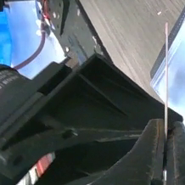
[request] Which is at less depth: the spot at (93,102) or the spot at (157,50)?
[reply] the spot at (93,102)
[request] Quick one: the spot at (109,162) nearer the lens than the spot at (156,86)? (Y/N)
[reply] Y
[request] From where the camera stands, is the spot at (12,102) or the spot at (127,2) closer?
[reply] the spot at (12,102)
[request] I'd like the distance from the camera to the spot at (100,47). Report lengths in centimetres.
[reply] 45.8cm
[request] How far is the spot at (93,102) to the spot at (156,86)? Report lengths in centimetres.
[reply] 10.5cm
